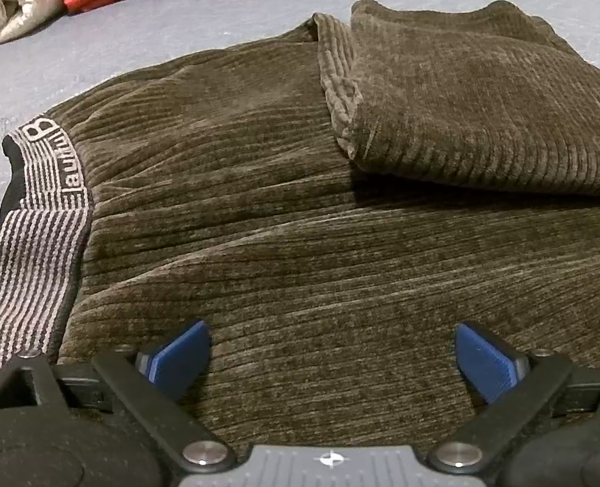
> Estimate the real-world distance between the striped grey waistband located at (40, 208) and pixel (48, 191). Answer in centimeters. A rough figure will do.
2cm
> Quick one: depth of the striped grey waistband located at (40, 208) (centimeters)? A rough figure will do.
17cm
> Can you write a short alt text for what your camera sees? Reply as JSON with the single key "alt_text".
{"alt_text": "A brown ribbed garment with a striped waistband lies on a grey surface in front of an open gripper with blue fingertips."}
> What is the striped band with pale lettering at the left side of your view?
It is the elastic waistband of a brown ribbed garment.
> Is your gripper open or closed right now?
Open
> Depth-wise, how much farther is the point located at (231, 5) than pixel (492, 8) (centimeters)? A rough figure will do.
14cm
